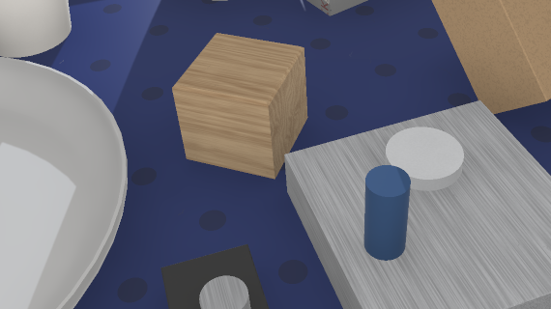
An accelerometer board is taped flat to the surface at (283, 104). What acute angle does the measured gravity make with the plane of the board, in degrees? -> 0
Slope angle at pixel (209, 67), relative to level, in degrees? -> 0
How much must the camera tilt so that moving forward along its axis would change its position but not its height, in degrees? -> 43
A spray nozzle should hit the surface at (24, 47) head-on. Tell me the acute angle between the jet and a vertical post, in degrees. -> 82
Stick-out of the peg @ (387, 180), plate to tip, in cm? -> 3.2
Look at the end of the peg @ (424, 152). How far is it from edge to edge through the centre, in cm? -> 3.1
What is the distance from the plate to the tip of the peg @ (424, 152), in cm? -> 0.6
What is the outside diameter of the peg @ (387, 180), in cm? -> 1.5
